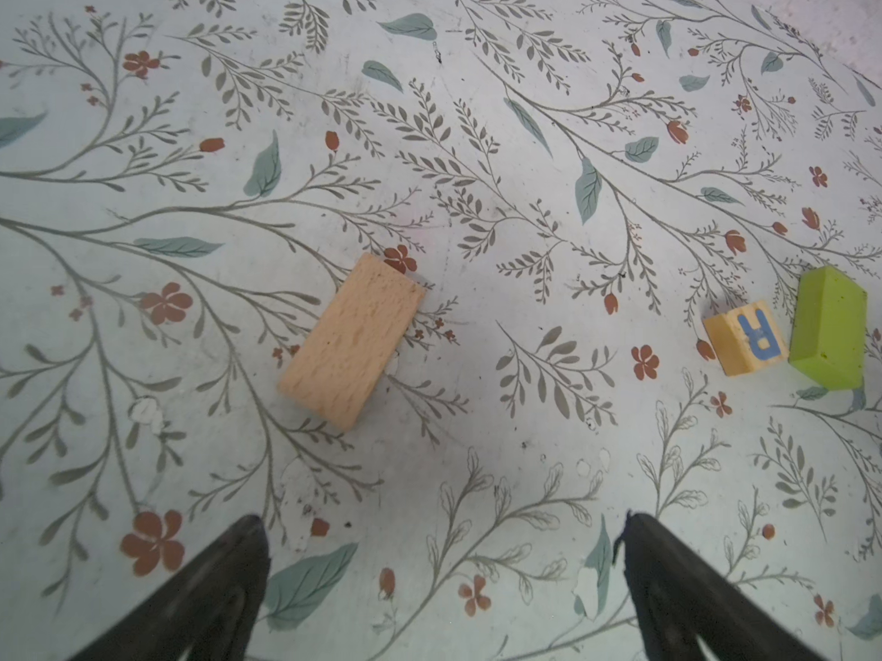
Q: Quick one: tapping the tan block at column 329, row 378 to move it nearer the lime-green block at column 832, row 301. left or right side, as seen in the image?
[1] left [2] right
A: 1
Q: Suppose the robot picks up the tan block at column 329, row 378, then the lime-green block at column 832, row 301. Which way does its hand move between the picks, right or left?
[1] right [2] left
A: 1
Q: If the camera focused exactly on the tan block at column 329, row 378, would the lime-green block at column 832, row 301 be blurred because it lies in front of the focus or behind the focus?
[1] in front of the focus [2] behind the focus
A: 2
